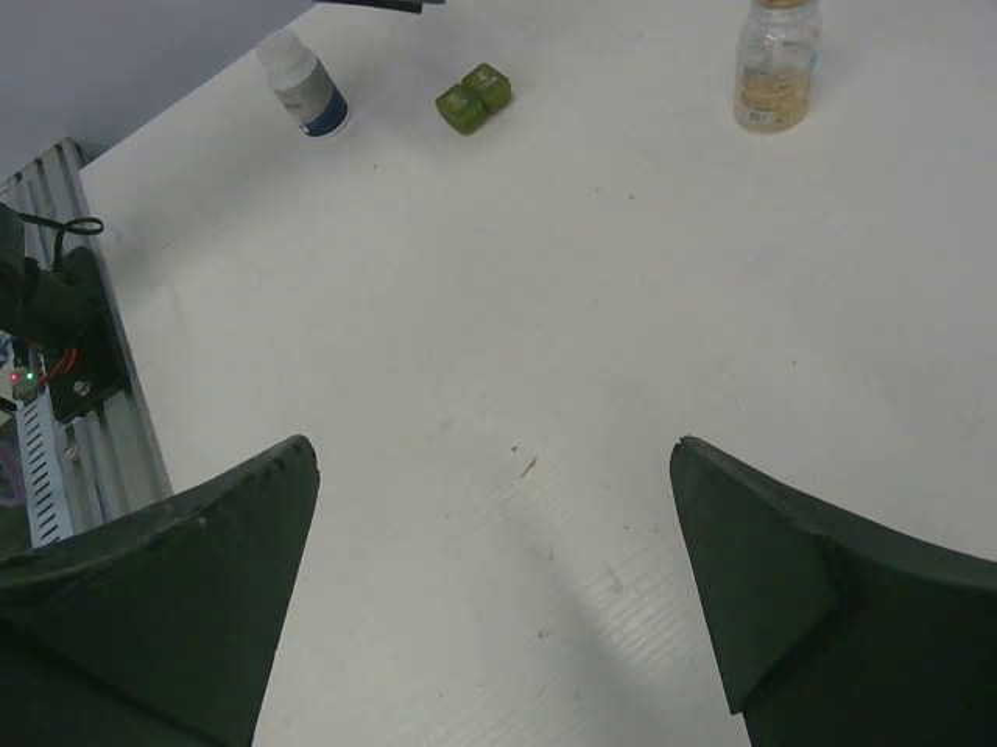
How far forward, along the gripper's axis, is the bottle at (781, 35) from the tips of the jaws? 13.0 inches
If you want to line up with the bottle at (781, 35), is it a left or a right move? right
